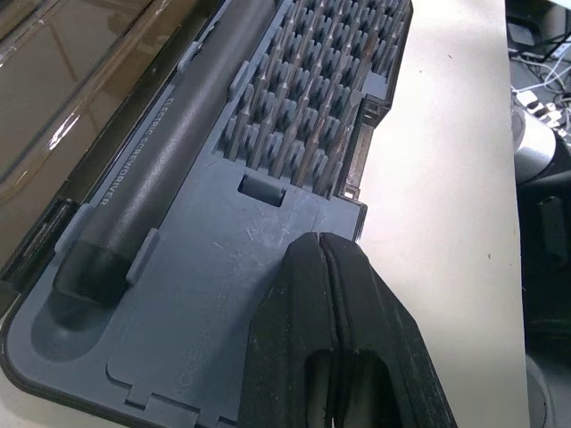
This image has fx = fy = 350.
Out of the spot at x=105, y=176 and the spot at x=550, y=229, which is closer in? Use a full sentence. Between the spot at x=105, y=176 and the spot at x=550, y=229, the one more in the foreground is the spot at x=105, y=176.
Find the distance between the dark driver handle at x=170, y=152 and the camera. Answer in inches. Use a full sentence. The distance from the camera to the dark driver handle at x=170, y=152 is 4.0 in.
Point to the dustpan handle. I can't tell, because I don't see any dustpan handle.
